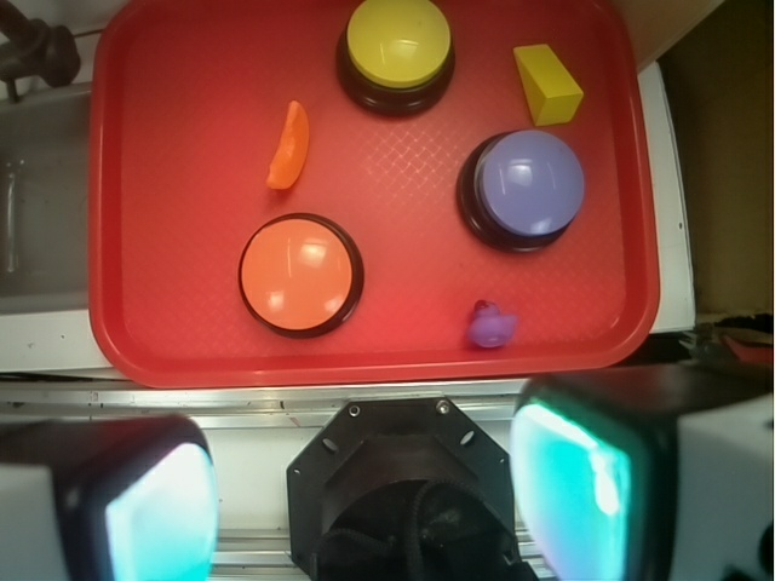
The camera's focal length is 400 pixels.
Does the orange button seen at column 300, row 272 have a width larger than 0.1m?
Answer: no
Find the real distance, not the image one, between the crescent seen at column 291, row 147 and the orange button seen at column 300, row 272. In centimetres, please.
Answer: It's about 9.0cm.
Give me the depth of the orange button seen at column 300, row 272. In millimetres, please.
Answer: Somewhere near 262mm.
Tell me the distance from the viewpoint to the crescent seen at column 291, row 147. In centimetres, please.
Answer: 27.5cm.
